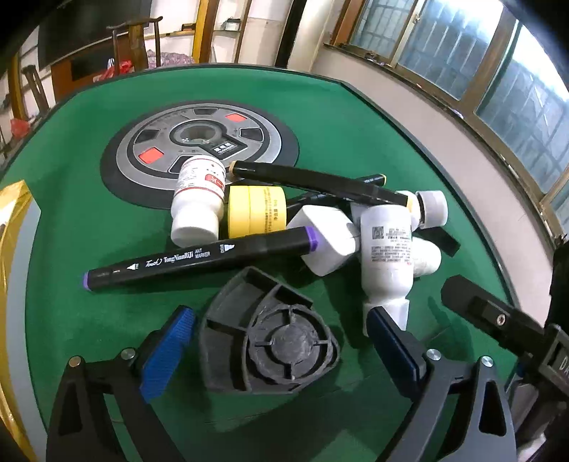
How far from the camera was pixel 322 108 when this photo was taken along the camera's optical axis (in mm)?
333

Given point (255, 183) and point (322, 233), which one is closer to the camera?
point (322, 233)

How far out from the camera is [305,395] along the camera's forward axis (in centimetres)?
10.3

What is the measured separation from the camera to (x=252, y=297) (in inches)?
4.11

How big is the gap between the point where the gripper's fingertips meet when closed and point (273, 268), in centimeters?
2.4

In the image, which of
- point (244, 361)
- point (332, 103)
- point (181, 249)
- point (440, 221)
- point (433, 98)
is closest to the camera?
point (244, 361)

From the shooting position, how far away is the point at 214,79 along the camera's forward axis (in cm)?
33.9

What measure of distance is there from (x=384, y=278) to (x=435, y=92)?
1.358 metres

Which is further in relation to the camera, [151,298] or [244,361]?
[151,298]

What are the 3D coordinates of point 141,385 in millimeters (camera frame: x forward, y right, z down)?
(51, -47, 47)

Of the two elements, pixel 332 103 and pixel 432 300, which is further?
pixel 332 103

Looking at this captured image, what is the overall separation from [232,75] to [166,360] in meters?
0.530

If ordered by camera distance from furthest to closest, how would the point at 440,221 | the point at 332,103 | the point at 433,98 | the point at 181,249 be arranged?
1. the point at 433,98
2. the point at 332,103
3. the point at 440,221
4. the point at 181,249

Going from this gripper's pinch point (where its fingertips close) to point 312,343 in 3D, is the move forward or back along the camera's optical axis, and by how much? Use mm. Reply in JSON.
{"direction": "back", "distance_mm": 35}

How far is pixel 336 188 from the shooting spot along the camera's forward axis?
0.141m

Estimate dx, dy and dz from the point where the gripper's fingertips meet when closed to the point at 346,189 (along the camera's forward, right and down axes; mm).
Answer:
(8, 44, -72)

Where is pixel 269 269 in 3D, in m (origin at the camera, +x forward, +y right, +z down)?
(0.142, -0.008, 0.016)

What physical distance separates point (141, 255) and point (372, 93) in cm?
157.5

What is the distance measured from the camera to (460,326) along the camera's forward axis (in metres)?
0.149

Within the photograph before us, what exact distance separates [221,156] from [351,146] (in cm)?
18.1

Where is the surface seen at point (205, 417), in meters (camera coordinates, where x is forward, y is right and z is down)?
(0.084, -0.041, 0.092)

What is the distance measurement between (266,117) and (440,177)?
1.060ft

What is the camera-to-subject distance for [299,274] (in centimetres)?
14.5

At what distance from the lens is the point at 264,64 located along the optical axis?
5.042 ft

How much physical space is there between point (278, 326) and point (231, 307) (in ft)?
0.079

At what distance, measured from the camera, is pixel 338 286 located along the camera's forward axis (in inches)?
5.76

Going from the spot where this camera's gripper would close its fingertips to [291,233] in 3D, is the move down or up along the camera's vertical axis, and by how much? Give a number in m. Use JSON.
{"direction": "up", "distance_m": 0.041}
